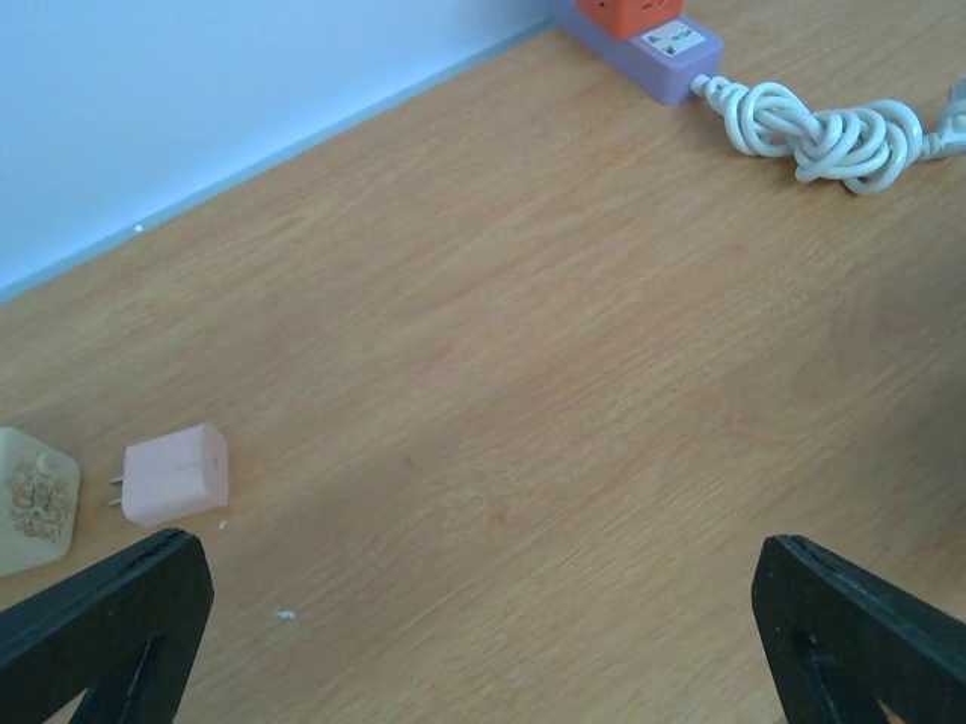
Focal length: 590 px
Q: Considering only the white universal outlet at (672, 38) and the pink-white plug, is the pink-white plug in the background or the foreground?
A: the foreground
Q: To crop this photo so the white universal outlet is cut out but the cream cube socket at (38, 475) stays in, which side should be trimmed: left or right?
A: right
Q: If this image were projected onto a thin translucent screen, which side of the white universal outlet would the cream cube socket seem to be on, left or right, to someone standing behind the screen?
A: right
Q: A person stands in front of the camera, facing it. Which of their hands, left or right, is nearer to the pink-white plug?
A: right
